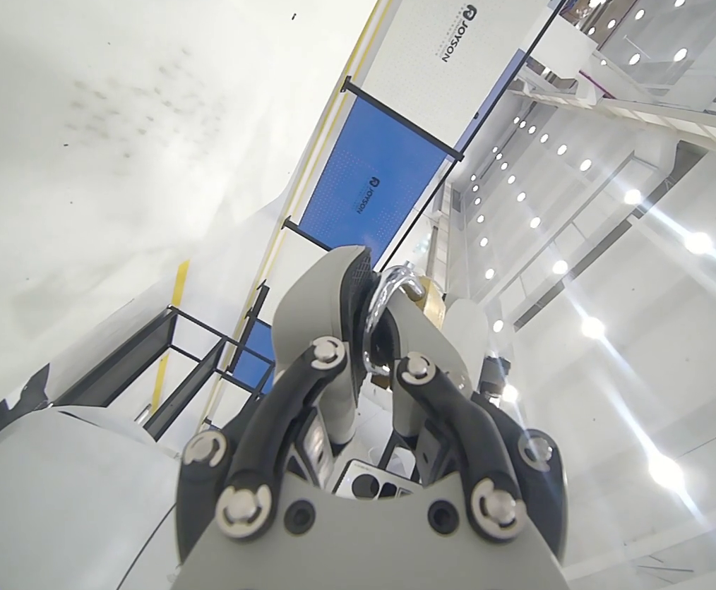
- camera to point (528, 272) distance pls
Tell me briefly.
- Approximately 9.5 m.
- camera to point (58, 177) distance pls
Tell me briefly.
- Approximately 0.2 m.
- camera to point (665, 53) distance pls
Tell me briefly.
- Approximately 7.5 m.
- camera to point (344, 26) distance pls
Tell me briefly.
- Approximately 0.4 m.
